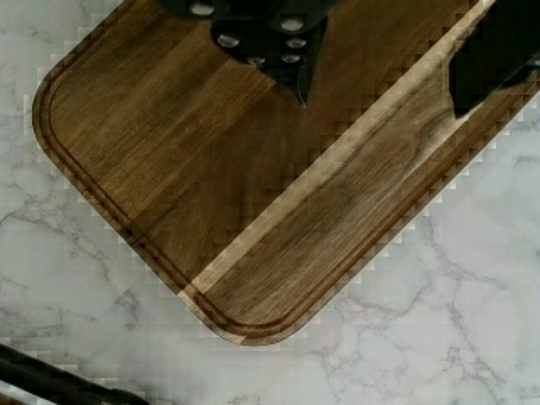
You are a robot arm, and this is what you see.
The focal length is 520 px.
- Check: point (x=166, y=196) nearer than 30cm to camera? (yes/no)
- No.
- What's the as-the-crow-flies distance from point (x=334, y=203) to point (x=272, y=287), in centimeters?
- 9cm.
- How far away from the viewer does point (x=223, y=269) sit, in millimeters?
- 426mm.
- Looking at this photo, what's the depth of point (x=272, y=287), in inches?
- 17in.
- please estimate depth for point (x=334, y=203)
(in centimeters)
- 43cm.
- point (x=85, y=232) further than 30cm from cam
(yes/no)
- Yes.
